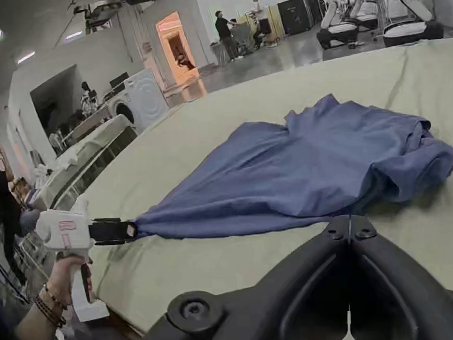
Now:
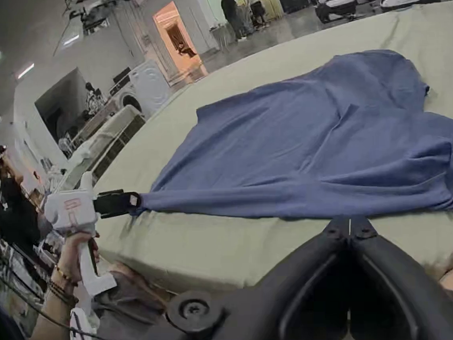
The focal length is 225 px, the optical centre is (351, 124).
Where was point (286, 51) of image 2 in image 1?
[287, 82]
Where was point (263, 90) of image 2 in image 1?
[260, 130]
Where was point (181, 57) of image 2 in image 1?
[179, 69]
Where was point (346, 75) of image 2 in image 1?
[357, 126]
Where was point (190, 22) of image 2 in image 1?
[192, 34]
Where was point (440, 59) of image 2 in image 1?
out of view
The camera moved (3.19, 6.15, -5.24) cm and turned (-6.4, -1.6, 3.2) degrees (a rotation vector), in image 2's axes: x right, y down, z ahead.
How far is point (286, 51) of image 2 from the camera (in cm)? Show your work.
Match in image 1: (287, 82)
Lens distortion: small
With the camera's turn undone = (287, 82) rotated by (6.4, 1.6, -3.2) degrees = (289, 59)
Shift in y = 59 − 51 = 8 px, too small to triangulate
Estimated depth ≈ 93.7 cm
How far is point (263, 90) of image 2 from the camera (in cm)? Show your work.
Match in image 1: (260, 130)
Lens distortion: too large to triangulate
Estimated depth ≈ 58.3 cm
